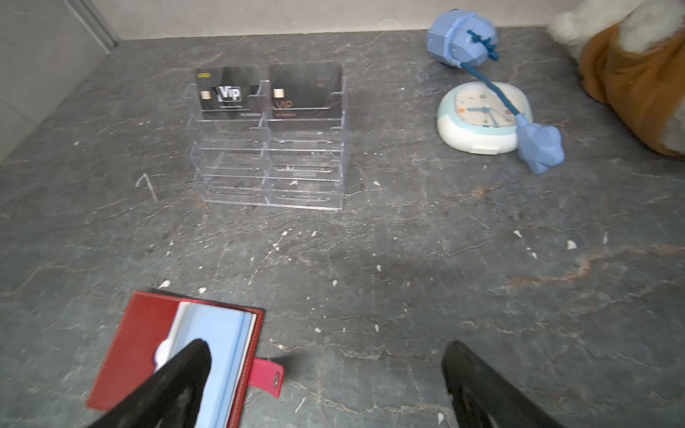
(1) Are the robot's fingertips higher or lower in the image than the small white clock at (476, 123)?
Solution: lower
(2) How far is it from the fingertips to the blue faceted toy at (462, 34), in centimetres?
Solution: 39.7
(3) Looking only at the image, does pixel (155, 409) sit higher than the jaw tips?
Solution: no
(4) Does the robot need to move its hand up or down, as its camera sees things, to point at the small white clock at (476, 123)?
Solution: up
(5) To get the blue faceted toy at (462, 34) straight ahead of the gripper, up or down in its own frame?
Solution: up
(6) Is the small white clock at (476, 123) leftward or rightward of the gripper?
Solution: right
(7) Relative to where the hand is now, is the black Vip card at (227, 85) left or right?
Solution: left
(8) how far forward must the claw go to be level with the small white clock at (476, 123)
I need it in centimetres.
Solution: 23.9
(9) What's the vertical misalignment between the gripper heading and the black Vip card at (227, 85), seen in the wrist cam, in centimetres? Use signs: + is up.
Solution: 8.7
